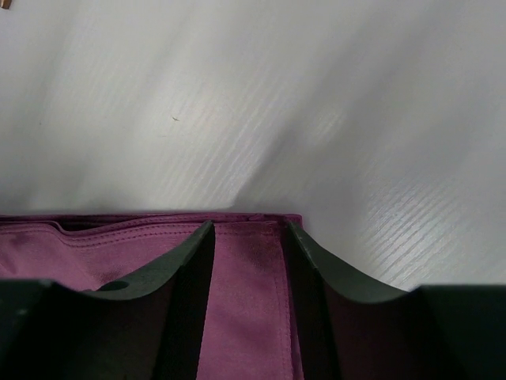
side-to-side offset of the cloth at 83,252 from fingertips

4.3in to the left, roughly.

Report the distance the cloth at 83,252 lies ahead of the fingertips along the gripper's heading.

I'd say 0.6in.

